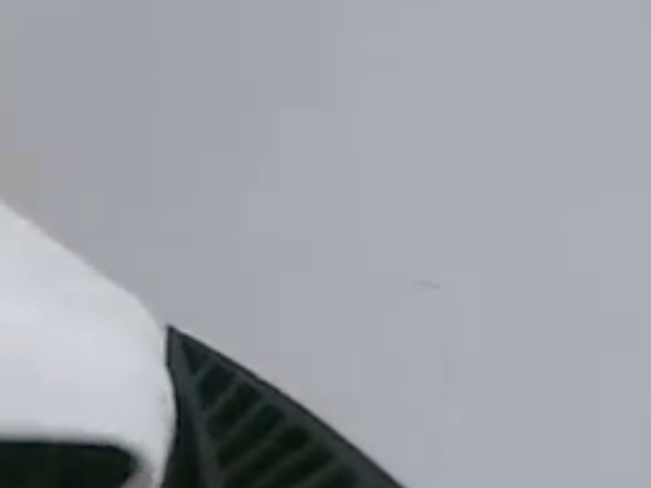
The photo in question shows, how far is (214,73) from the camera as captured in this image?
0.41m

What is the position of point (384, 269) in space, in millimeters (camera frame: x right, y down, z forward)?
(22, 9, 435)

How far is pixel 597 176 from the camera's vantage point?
0.47m

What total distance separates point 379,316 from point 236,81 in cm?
10.3

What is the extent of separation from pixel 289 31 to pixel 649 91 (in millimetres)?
154

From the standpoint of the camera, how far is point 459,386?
44.5 cm

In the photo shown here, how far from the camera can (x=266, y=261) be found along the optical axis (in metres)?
0.42

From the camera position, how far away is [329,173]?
1.401 feet

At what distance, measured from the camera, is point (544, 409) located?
0.46 metres

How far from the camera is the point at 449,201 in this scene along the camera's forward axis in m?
0.44

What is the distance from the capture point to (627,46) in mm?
472

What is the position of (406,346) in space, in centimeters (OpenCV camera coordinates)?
(3.0, 3.8, 43.8)

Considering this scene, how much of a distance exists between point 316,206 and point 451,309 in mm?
66

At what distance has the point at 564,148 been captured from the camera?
46.1cm

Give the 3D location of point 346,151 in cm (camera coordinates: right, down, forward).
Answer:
(0.8, -3.5, 42.9)
